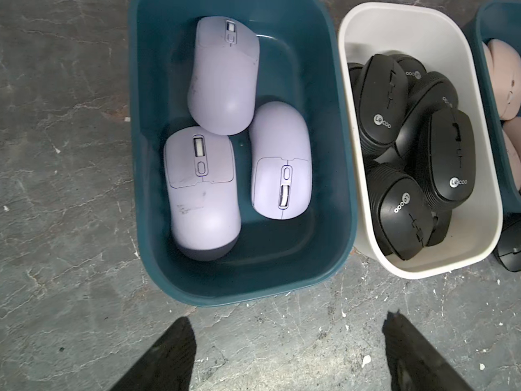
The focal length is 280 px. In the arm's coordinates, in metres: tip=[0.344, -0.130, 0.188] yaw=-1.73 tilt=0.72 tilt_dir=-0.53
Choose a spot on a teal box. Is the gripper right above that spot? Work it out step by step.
Teal box: at (238, 285)
Going straight down, the gripper lands at: (240, 279)
Offset right in the picture ≈ -0.001 m
Offset up in the picture ≈ -0.003 m
Picture right, in the arm's axes = (cos(yaw), sin(yaw)) = (cos(-1.73), sin(-1.73)) = (-0.159, -0.987)
Picture up, in the arm's axes = (-sin(yaw), cos(yaw)) = (0.987, -0.159)
Move = offset right × picture right + offset up × picture up = -0.001 × (-0.159, -0.987) + (-0.003) × (0.987, -0.159) = (-0.003, 0.001) m
Target = tip + move = (0.344, -0.130) + (-0.003, 0.001) = (0.341, -0.129) m
Distance to move = √((-0.003)² + 0.001²) = 0.003 m
Lined up (within 0.02 m)? 0.003 < 0.02, so yes
